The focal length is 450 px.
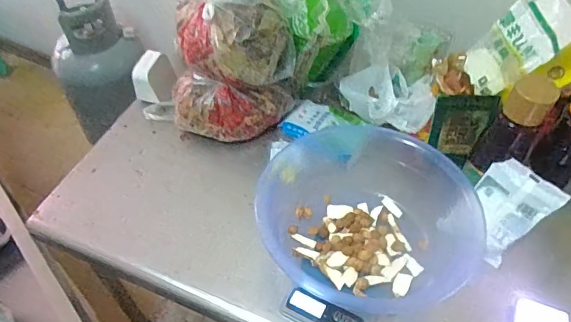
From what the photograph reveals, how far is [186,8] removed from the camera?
0.734 meters

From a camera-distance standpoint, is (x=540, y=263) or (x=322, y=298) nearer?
(x=322, y=298)

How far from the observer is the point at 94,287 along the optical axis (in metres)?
1.062

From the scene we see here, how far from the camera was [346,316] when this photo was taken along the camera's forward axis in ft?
2.101

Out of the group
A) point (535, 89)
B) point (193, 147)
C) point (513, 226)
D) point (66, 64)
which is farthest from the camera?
point (66, 64)

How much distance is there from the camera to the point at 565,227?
80.9cm

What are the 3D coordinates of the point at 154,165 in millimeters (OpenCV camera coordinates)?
(-226, 9, 779)

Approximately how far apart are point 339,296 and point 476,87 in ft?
1.449

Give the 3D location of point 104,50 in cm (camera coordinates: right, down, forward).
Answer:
(-45.8, -27.7, 115.4)

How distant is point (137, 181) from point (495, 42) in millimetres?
660

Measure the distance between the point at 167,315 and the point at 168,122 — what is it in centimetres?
55.9

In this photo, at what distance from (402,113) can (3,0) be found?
3.034 ft

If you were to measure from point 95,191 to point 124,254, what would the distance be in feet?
0.390

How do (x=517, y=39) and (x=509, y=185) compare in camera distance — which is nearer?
(x=509, y=185)

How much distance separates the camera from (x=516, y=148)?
2.150 feet

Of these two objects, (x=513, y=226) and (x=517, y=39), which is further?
(x=517, y=39)

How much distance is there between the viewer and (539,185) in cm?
64.6

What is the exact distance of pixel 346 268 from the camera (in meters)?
0.658

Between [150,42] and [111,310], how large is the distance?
0.684 meters

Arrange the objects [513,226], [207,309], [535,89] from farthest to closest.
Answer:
1. [207,309]
2. [513,226]
3. [535,89]

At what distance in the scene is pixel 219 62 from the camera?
0.733 metres

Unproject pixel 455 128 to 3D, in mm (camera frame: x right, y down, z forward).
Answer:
(285, -54, 773)

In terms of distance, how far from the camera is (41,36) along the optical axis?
1.123m
